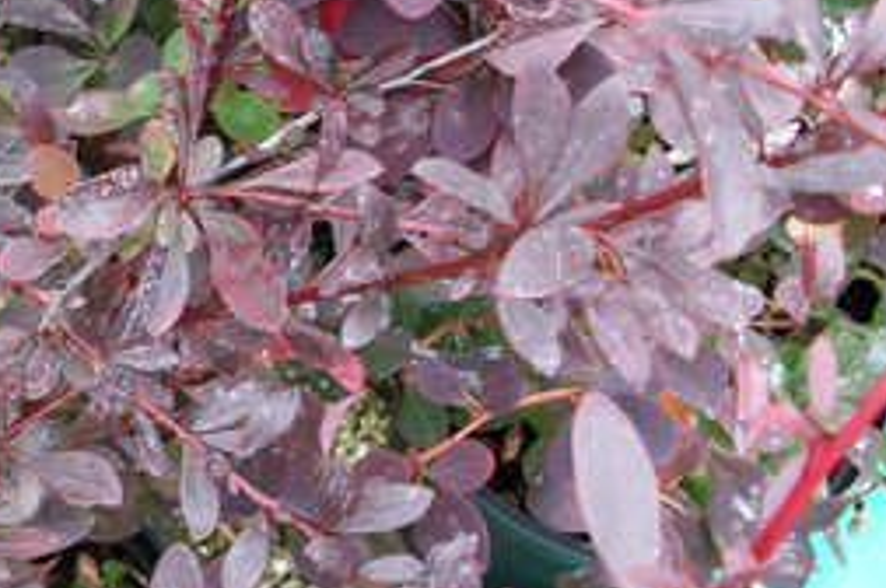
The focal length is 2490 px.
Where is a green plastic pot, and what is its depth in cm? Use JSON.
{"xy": [527, 551], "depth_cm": 52.1}
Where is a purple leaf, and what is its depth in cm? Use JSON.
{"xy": [618, 498], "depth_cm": 28.9}
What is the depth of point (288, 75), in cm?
38.3
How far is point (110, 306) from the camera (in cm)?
38.0
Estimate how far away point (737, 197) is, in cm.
30.1
